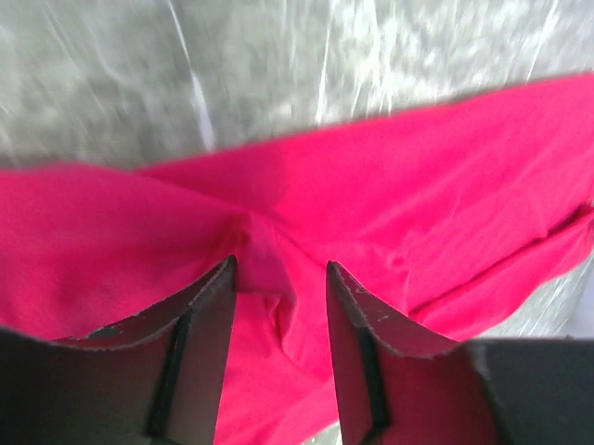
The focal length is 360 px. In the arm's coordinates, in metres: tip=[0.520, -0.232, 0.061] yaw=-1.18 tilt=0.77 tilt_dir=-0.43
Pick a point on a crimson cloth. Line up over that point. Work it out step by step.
Crimson cloth: at (452, 208)
Spot straight below the gripper: (256, 249)
Offset right in the image ≈ 0.168 m
Offset up in the image ≈ -0.016 m (measured parallel to the ground, though from here the point appears above the landing spot)
Image right, in the arm's axes = (cos(yaw), sin(yaw)) = (cos(-1.18), sin(-1.18)) = (0.381, -0.925)
Image up, in the arm's axes = (-sin(yaw), cos(yaw)) = (0.925, 0.381)
Move = offset right × image right + offset up × image up = 0.168 × (0.381, -0.925) + (-0.016) × (0.925, 0.381) = (0.049, -0.161) m
Target = tip + move = (0.520, -0.232) + (0.049, -0.161) = (0.569, -0.393) m
Distance to move = √(0.049² + (-0.161)²) = 0.168 m
Already lined up (within 0.02 m)? 0.168 ≥ 0.02, so no
